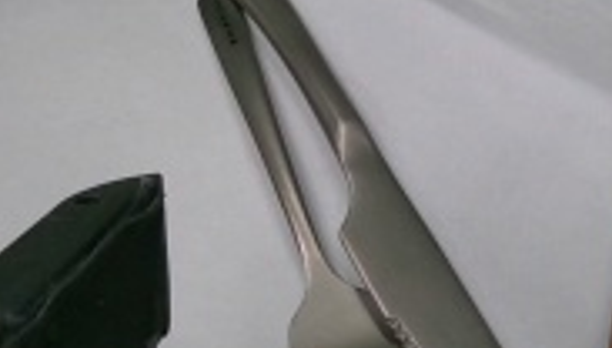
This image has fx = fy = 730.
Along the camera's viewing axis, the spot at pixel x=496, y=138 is 18.9 cm out.
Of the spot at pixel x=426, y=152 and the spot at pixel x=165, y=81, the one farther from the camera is the spot at pixel x=165, y=81.
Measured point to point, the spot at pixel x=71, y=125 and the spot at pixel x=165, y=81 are 3.1 cm apart.
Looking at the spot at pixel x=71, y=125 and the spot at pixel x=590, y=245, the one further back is the spot at pixel x=71, y=125.
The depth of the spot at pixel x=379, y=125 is 20.1 cm.
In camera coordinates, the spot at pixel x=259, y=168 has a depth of 20.0 cm.
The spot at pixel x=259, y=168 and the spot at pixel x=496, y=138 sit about 6.4 cm from each other.
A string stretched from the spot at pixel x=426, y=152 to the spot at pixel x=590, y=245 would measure 5.0 cm.
